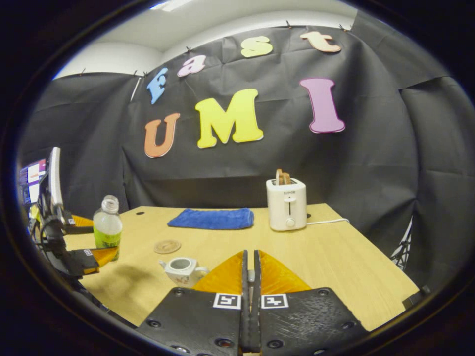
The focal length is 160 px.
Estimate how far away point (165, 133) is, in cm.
85.4
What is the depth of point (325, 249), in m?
0.348
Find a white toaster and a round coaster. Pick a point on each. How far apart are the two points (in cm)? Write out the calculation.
White toaster: at (285, 196), depth ≈ 47.5 cm
Round coaster: at (166, 246), depth ≈ 39.8 cm
Offset in the image plane ≈ 40.7 cm
Depth offset = 47.5 - 39.8 = 7.7 cm
Total distance = sqrt(offset in the image plane^2 + depth offset^2) = sqrt(40.7^2 + 7.7^2) = 41.4 cm
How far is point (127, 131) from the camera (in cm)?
93.5
